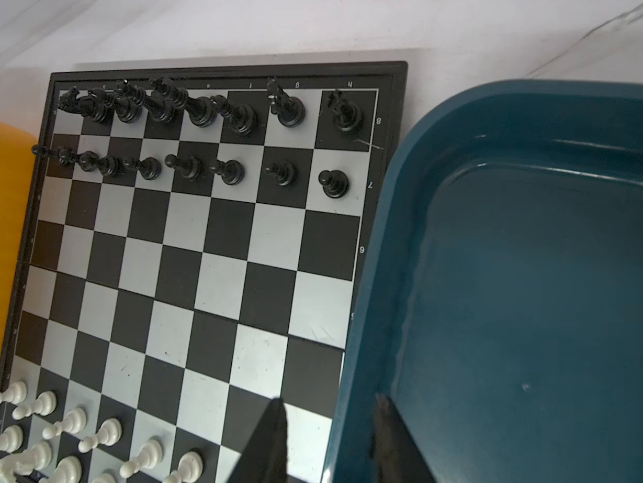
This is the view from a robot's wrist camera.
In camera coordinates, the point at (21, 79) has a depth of 360 millimetres.
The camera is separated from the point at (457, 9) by 206 millimetres.
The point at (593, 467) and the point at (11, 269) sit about 427 millimetres from each other.
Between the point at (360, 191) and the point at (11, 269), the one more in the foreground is the point at (360, 191).
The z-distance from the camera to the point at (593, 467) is 174 millimetres.
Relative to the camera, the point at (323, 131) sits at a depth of 214 millimetres.
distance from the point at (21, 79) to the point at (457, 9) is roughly 425 millimetres
